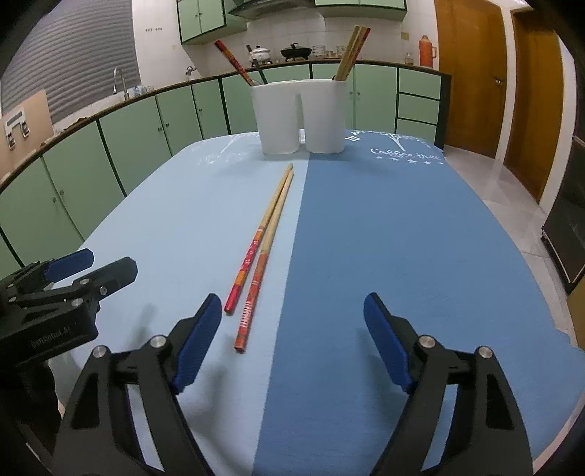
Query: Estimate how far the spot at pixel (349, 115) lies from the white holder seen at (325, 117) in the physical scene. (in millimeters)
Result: 1694 millimeters
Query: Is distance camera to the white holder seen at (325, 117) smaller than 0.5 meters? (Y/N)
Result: Y
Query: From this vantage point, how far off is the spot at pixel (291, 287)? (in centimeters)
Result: 15.7 centimeters
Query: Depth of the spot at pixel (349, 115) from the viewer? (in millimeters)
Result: 1682 millimeters
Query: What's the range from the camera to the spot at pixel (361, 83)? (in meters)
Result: 1.449 meters
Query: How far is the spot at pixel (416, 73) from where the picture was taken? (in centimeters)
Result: 120.4 centimeters
